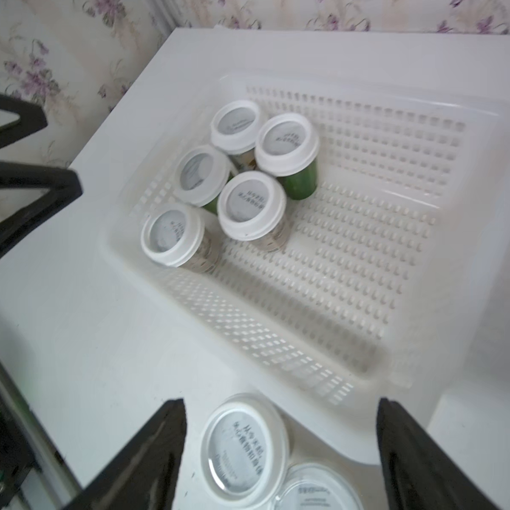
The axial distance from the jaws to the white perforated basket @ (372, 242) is 0.23 m.
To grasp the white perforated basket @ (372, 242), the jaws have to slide right.
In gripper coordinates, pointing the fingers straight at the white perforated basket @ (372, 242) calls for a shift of 0.11 m right and 0.04 m down.
